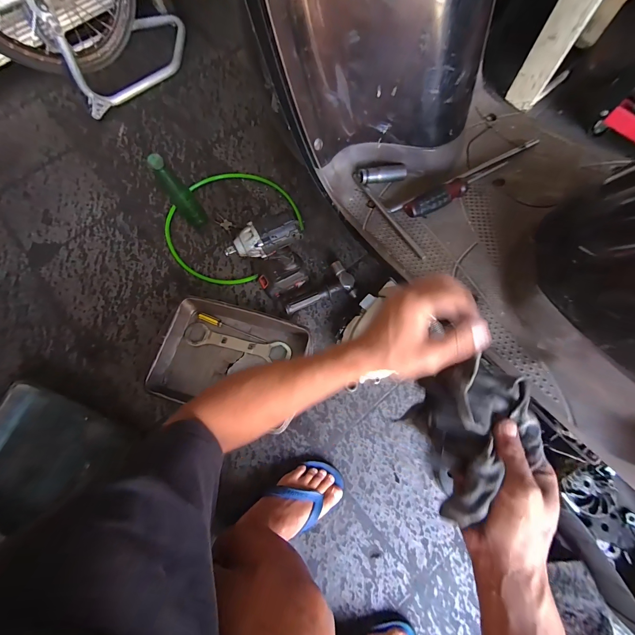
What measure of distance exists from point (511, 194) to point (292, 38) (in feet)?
1.251

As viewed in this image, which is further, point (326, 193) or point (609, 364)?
point (326, 193)

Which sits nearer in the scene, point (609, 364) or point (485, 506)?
point (485, 506)

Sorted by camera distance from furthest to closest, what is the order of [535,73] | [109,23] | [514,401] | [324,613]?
[109,23] > [535,73] > [514,401] > [324,613]

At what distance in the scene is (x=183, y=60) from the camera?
38.65 inches

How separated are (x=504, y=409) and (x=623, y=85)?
1.014 metres

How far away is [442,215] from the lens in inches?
18.15

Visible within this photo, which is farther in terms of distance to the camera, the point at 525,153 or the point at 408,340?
the point at 525,153

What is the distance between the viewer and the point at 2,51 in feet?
2.772

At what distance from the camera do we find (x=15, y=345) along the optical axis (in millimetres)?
743

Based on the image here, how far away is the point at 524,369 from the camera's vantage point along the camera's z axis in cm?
33.9

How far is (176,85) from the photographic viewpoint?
953 mm

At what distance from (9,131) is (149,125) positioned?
0.431 meters

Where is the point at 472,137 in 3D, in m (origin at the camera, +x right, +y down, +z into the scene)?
(0.273, -0.317, 0.511)

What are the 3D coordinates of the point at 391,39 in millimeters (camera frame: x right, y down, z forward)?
(90, -337, 352)

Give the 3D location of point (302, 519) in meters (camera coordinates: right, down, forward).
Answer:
(-0.028, 0.380, 0.545)

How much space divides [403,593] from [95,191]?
1.234 meters

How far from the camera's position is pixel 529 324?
35.1 centimetres

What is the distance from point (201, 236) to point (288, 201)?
260mm

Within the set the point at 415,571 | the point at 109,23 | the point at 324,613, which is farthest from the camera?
the point at 109,23

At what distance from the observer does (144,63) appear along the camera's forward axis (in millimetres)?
1025

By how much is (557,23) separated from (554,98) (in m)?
0.275

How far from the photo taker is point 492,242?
16.97 inches
